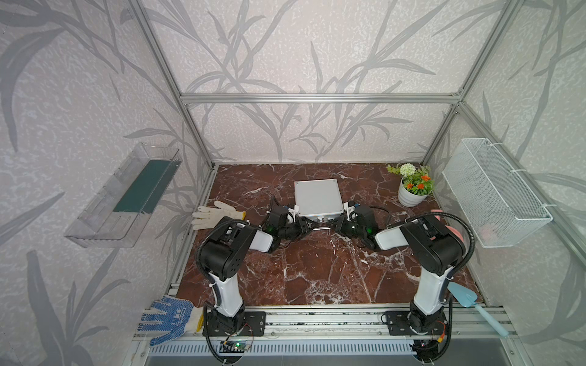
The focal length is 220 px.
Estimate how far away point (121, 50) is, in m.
0.689
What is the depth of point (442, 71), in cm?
90.0
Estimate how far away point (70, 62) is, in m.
0.538
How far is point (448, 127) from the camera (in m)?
1.059
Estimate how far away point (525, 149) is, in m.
0.706
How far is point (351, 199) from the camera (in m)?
1.083
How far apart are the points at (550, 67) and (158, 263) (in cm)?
142.4
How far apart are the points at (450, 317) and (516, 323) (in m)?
0.217
